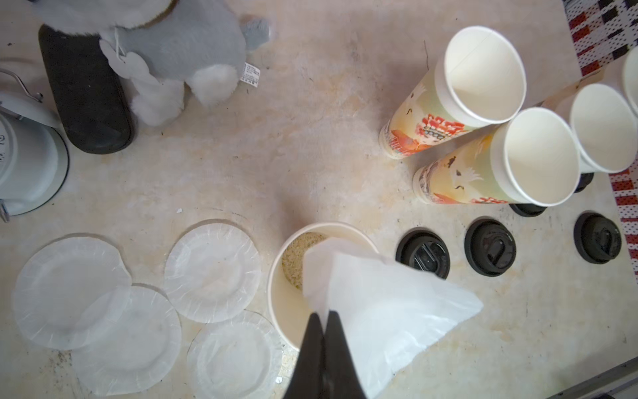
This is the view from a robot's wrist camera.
the round paper at 213,263 real width ... 12 cm.
the grey plush dog or the black round plastic lid at 588,237 in front ... The grey plush dog.
the round paper at 213,263–the grey plush dog at 169,43 distance ... 24 cm.
the round paper at 213,263 camera depth ... 30 cm.
